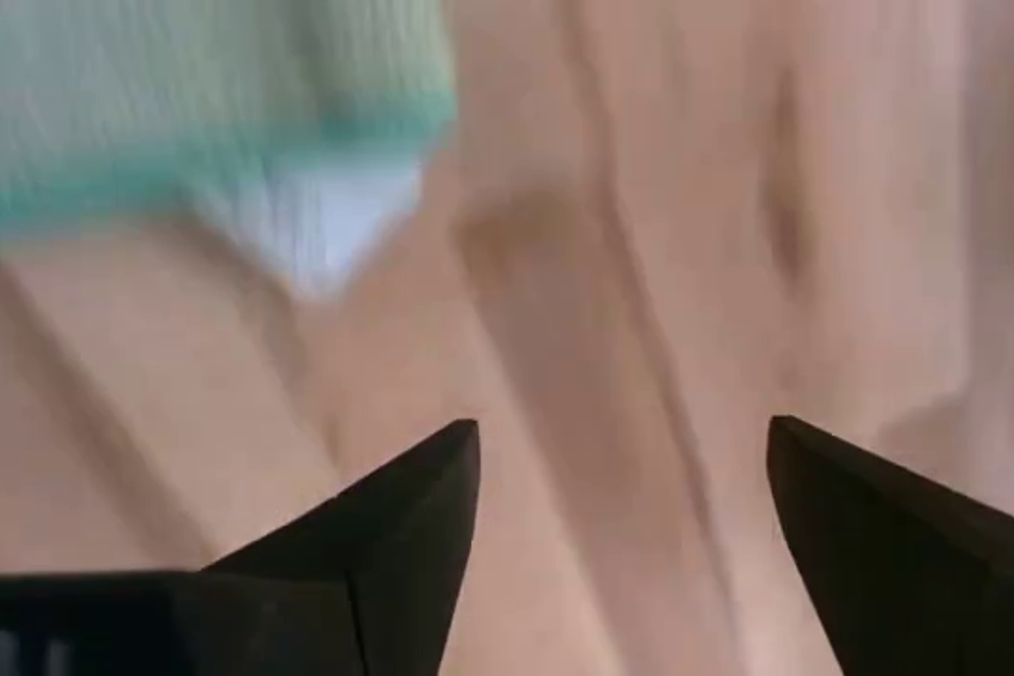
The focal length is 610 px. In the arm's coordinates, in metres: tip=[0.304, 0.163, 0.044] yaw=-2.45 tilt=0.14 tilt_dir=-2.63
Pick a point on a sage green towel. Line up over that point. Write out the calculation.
Sage green towel: at (134, 96)
Where the gripper would land: (582, 338)
Gap right in the picture ~ -0.090 m
Gap up in the picture ~ 0.058 m
Picture right, in the arm's axes = (cos(yaw), sin(yaw)) = (cos(-2.45), sin(-2.45)) = (-0.770, -0.638)
Picture up, in the arm's axes = (-sin(yaw), cos(yaw)) = (0.638, -0.770)
Move = gap right * picture right + gap up * picture up = -0.090 * (-0.770, -0.638) + 0.058 * (0.638, -0.770) = (0.106, 0.013) m
New position = tip + move = (0.304, 0.163) + (0.106, 0.013) = (0.410, 0.176) m
Length of the move = sqrt(0.106**2 + 0.013**2) = 0.107 m
Lined up to begin with (within 0.02 m)? 0.107 >= 0.02, so no
